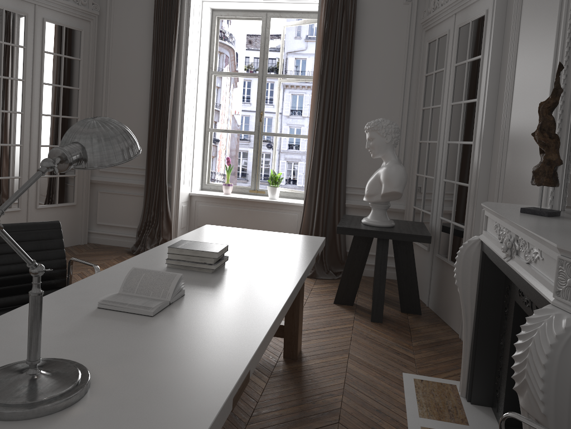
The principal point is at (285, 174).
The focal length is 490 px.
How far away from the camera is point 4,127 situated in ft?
16.2

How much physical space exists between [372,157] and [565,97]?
5.74 ft

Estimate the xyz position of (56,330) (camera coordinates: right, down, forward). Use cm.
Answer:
(-74, 51, 160)

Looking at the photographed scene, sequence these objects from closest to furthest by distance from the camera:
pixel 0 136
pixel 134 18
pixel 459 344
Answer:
1. pixel 459 344
2. pixel 0 136
3. pixel 134 18

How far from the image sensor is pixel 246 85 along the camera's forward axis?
9.14m

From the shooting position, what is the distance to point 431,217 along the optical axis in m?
4.55

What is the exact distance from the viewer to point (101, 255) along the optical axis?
5.48m

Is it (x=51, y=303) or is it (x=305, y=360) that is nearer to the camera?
(x=51, y=303)

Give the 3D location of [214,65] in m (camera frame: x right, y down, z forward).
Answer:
(-0.93, -1.43, 6.47)

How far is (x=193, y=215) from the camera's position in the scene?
20.3ft

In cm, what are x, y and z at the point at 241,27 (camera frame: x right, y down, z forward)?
(-82, -271, 907)

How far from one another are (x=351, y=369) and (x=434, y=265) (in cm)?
165

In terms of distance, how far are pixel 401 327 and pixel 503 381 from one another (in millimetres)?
1377

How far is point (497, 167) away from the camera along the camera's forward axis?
11.7 ft

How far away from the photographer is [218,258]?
8.17ft

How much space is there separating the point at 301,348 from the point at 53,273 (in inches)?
68.2

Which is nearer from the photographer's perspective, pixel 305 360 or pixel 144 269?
pixel 144 269

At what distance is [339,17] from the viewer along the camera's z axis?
5233 mm

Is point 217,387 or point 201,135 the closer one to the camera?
point 217,387

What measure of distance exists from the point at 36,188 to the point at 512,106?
15.4 ft

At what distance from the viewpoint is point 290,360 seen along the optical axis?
3.21 m

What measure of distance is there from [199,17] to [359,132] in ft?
7.92

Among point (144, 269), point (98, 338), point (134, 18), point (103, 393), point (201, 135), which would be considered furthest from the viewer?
point (201, 135)
